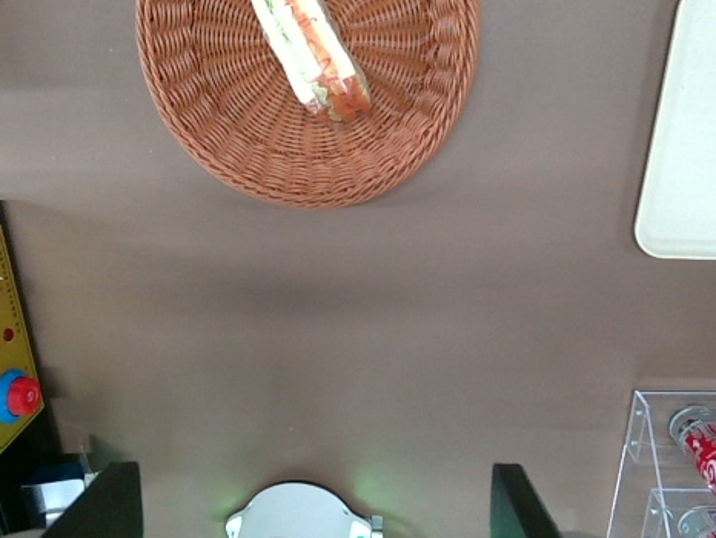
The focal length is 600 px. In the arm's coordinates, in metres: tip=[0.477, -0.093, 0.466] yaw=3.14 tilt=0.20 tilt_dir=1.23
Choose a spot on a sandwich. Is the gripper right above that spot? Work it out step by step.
Sandwich: pixel (328, 82)
Spot straight below the gripper: (378, 182)
Gap right in the picture ≈ -0.035 m
Gap up in the picture ≈ 0.090 m
Picture right, in the arm's axes = (cos(yaw), sin(yaw)) = (cos(3.14), sin(3.14)) = (-1.000, 0.002)
Picture up, in the arm's axes = (-sin(yaw), cos(yaw)) = (-0.002, -1.000)
Move = gap right · picture right + gap up · picture up = -0.035 · (-1.000, 0.002) + 0.090 · (-0.002, -1.000) = (0.035, -0.090) m
Goal = tip + move = (0.477, -0.093) + (0.035, -0.090) = (0.512, -0.183) m
Distance to move = √(0.035² + (-0.090)²) = 0.097 m
Lined up (within 0.02 m)? 0.097 ≥ 0.02, so no
